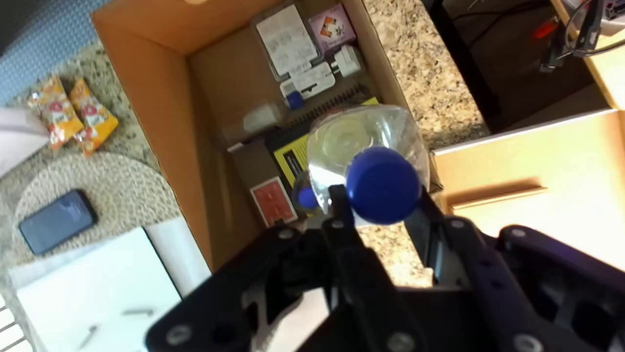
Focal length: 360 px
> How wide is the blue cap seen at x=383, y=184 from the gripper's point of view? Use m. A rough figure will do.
About 0.03 meters
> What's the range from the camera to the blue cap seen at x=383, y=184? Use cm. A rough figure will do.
About 15 centimeters
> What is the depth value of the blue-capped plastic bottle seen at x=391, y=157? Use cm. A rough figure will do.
About 15 centimeters
